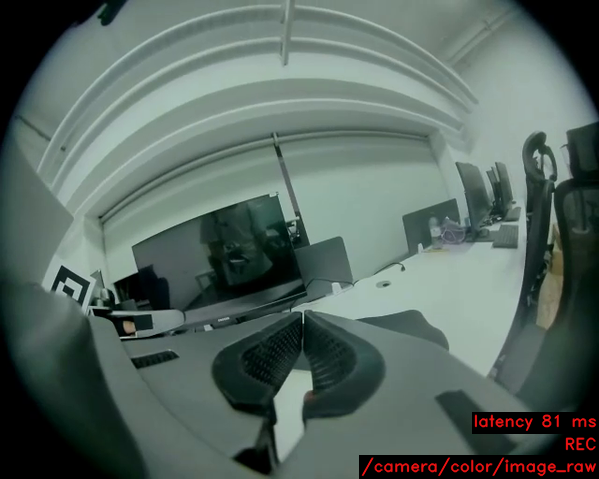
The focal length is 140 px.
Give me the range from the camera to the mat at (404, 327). ~11.8 inches
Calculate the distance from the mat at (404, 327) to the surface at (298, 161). ~42.4 inches
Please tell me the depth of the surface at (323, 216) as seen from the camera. ~37.4 inches
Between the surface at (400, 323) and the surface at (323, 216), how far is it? ~29.7 inches
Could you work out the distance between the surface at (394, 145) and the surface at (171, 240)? ~71.8 inches
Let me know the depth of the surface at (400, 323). ~12.8 inches
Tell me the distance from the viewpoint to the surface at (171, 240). ~15.5 inches
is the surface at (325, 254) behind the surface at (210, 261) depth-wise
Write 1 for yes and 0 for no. 1
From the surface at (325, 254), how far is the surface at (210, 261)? ~18.0 inches
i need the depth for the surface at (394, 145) ~43.8 inches
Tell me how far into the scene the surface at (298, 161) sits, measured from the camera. ~37.0 inches
